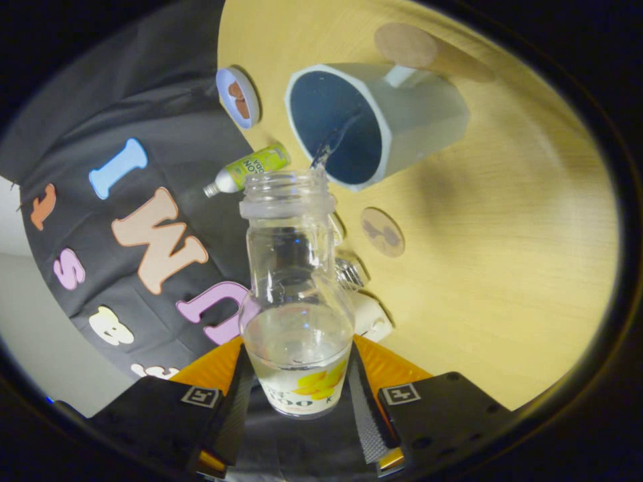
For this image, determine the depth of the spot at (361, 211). 333 mm
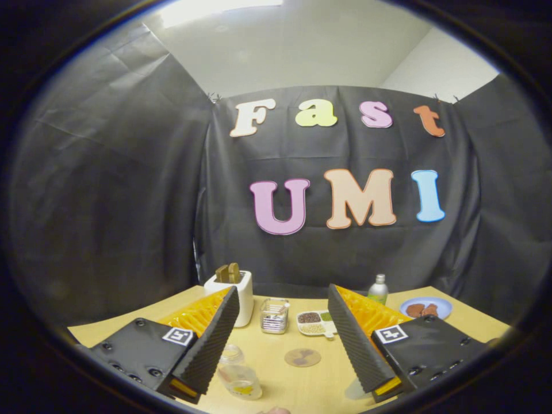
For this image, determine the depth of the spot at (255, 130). 992 mm
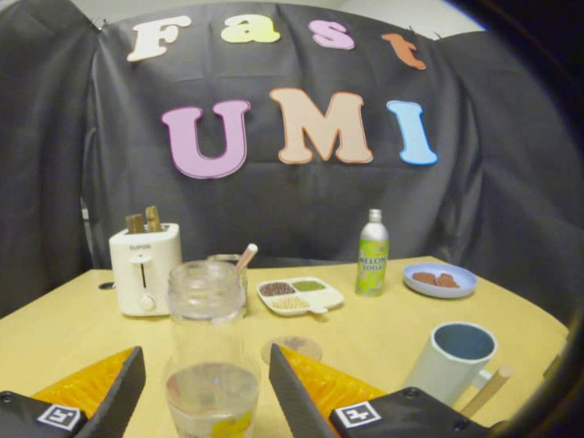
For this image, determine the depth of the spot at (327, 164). 874 mm
